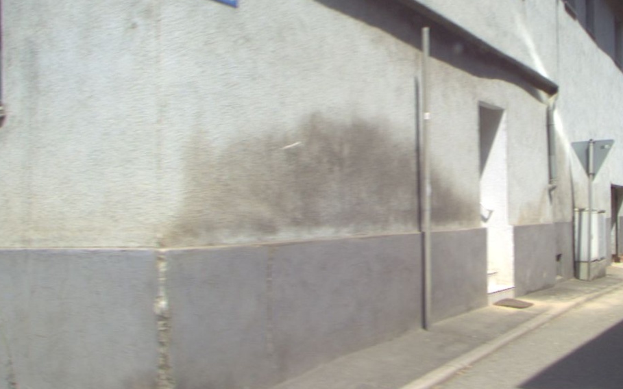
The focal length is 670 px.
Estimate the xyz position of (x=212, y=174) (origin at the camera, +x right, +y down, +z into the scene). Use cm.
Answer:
(-63, -12, 452)

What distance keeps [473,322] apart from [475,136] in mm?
2373

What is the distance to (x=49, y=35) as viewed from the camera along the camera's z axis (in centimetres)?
485

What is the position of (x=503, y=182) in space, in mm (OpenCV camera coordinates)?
(2722, -169, 9267)

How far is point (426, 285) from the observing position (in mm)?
6781

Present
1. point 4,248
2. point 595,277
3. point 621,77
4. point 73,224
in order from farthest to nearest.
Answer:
point 621,77 → point 595,277 → point 4,248 → point 73,224

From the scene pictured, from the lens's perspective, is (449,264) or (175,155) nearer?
(175,155)

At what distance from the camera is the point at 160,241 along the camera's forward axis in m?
4.14

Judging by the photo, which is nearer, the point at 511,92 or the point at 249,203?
the point at 249,203

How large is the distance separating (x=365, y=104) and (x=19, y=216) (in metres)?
2.91

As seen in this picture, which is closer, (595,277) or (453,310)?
(453,310)

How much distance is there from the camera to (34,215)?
4916mm

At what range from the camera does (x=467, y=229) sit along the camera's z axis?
25.8 feet

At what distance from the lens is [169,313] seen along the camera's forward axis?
13.4 ft

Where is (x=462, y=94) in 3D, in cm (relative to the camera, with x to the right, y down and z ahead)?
(185, -117, 803)

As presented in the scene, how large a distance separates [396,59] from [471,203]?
2291mm

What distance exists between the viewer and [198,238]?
4.39 meters

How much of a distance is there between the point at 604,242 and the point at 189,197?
36.7 ft

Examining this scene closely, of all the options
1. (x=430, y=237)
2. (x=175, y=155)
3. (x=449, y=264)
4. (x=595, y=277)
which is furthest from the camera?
(x=595, y=277)

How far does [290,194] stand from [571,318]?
4.58 m

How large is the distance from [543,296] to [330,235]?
17.2 ft

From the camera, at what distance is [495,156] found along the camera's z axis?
30.7 ft

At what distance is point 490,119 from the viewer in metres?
9.39
